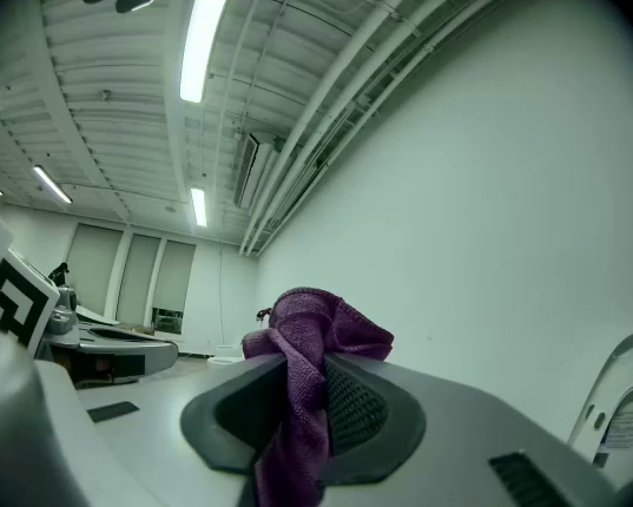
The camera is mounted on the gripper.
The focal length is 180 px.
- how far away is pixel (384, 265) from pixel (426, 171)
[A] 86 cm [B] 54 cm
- B
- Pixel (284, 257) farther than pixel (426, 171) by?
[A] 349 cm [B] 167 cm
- B
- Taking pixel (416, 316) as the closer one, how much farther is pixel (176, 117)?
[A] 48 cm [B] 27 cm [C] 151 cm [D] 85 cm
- A
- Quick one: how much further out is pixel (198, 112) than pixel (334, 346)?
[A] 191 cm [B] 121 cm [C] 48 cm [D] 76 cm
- B
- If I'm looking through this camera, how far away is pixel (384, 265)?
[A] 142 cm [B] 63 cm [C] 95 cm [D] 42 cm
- C
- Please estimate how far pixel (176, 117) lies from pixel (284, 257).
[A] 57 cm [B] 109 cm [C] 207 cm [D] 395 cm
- C
